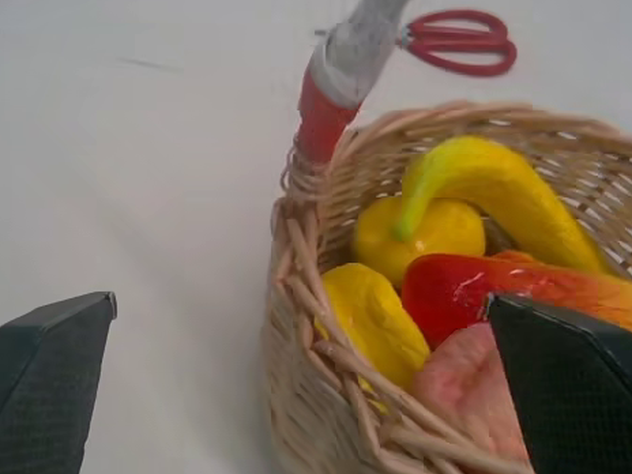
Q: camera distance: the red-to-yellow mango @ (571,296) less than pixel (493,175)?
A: Yes.
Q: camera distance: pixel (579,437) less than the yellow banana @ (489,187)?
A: Yes.
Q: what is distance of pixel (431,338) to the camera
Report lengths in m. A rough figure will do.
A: About 0.21 metres.
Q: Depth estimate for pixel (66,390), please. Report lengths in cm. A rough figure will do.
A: About 7 centimetres.
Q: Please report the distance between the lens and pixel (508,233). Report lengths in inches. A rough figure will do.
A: About 10 inches.
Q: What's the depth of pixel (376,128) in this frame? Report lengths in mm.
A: About 236 millimetres.
